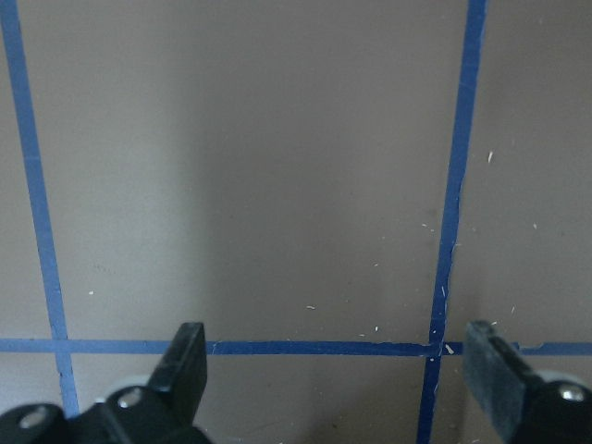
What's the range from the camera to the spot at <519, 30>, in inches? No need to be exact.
Roughly 9 in
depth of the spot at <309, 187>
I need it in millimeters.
Roughly 248 mm
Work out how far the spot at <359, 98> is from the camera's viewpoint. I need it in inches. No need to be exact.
Roughly 9 in
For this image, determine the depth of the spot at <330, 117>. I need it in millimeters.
Roughly 237 mm
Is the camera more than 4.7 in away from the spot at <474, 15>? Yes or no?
Yes
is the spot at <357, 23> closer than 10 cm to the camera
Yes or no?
No
